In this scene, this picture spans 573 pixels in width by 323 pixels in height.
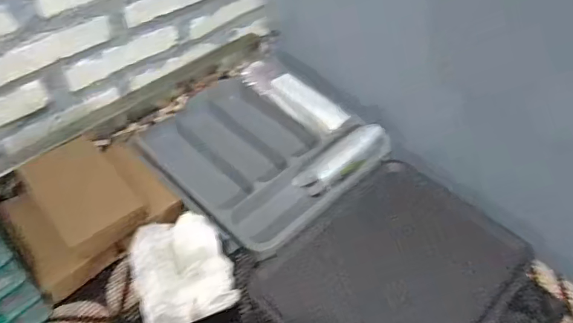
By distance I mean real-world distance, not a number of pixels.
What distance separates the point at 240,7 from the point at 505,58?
0.464 meters

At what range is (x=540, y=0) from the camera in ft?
1.879

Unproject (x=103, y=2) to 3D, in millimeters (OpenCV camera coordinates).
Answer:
(-268, -233, 693)

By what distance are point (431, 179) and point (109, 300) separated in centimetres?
54.0

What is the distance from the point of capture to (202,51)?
888 mm

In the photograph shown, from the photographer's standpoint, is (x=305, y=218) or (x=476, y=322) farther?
(x=305, y=218)

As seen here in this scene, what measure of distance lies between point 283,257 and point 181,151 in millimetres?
256

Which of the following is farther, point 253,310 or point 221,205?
point 221,205

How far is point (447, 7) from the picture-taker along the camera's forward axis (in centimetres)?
70.1

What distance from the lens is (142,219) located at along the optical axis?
68.6 cm

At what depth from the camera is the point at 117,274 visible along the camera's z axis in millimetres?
679

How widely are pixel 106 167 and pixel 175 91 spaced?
0.752 ft

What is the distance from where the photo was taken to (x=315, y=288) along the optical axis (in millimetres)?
694

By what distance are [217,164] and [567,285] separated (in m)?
0.557

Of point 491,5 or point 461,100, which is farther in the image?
point 461,100

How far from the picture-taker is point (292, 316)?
65.8 centimetres

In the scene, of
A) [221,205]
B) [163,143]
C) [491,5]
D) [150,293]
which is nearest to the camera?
[150,293]

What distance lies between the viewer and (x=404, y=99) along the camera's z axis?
0.807 metres

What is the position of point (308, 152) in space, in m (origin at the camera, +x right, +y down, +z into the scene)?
(0.037, -0.016, 0.797)

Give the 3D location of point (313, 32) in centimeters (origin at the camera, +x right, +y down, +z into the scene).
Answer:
(5.1, -24.3, 89.2)

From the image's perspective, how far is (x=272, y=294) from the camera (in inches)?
26.19

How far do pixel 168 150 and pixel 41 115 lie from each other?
0.647 ft

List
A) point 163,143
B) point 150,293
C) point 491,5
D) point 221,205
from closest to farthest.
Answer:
point 150,293
point 491,5
point 221,205
point 163,143
